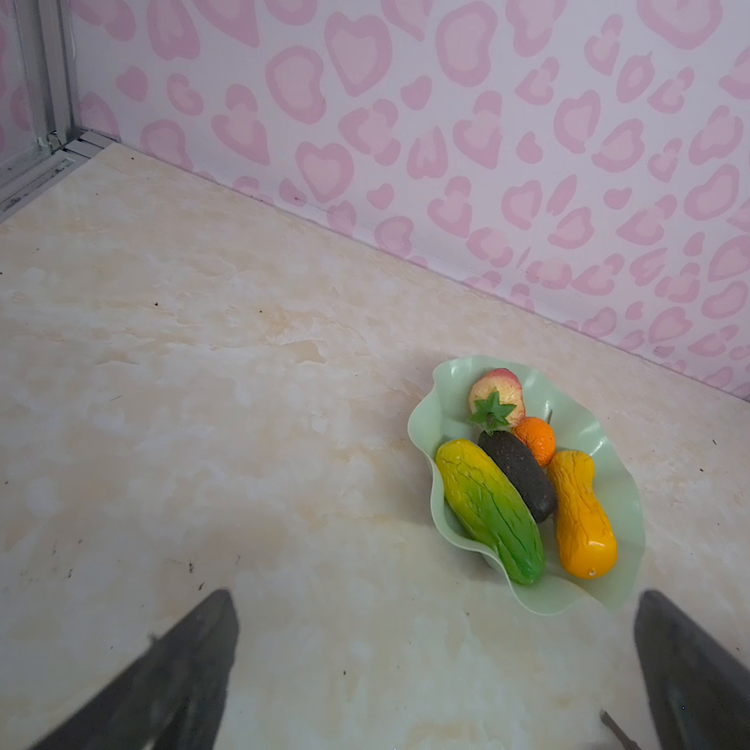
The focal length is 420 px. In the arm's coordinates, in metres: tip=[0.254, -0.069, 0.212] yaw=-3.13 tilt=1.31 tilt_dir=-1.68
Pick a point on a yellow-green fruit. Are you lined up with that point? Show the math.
Yellow-green fruit: at (487, 504)
Going straight down, the gripper lands: below the picture
Gap right in the picture: about 0.125 m
Gap up in the picture: about 0.143 m
Picture right, in the arm's axes = (cos(yaw), sin(yaw)) = (cos(-3.13), sin(-3.13)) = (-1.000, -0.012)
Picture up, in the arm's axes = (-sin(yaw), cos(yaw)) = (0.012, -1.000)
Move = gap right * picture right + gap up * picture up = 0.125 * (-1.000, -0.012) + 0.143 * (0.012, -1.000) = (-0.123, -0.144) m
Goal = tip + move = (0.254, -0.069) + (-0.123, -0.144) = (0.131, -0.213) m
Distance to move = sqrt((-0.123)^2 + (-0.144)^2) = 0.189 m
Lined up (within 0.02 m)? 0.189 >= 0.02, so no
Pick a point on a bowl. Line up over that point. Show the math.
Bowl: at (437, 425)
Going straight down, the gripper lands: below the picture
Gap right in the picture: about 0.084 m
Gap up in the picture: about 0.208 m
Picture right, in the arm's axes = (cos(yaw), sin(yaw)) = (cos(-3.13), sin(-3.13)) = (-1.000, -0.012)
Picture up, in the arm's axes = (-sin(yaw), cos(yaw)) = (0.012, -1.000)
Move = gap right * picture right + gap up * picture up = 0.084 * (-1.000, -0.012) + 0.208 * (0.012, -1.000) = (-0.082, -0.209) m
Goal = tip + move = (0.254, -0.069) + (-0.082, -0.209) = (0.172, -0.278) m
Distance to move = sqrt((-0.082)^2 + (-0.209)^2) = 0.225 m
Lined up before the move (within 0.02 m)? 0.225 >= 0.02, so no
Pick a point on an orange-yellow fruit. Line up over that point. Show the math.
Orange-yellow fruit: at (532, 430)
Going straight down, the gripper lands: below the picture
Gap right in the picture: about 0.182 m
Gap up in the picture: about 0.227 m
Picture right, in the arm's axes = (cos(yaw), sin(yaw)) = (cos(-3.13), sin(-3.13)) = (-1.000, -0.012)
Picture up, in the arm's axes = (-sin(yaw), cos(yaw)) = (0.012, -1.000)
Move = gap right * picture right + gap up * picture up = 0.182 * (-1.000, -0.012) + 0.227 * (0.012, -1.000) = (-0.179, -0.229) m
Goal = tip + move = (0.254, -0.069) + (-0.179, -0.229) = (0.075, -0.298) m
Distance to move = sqrt((-0.179)^2 + (-0.229)^2) = 0.291 m
Lined up before the move (within 0.02 m)? 0.291 >= 0.02, so no
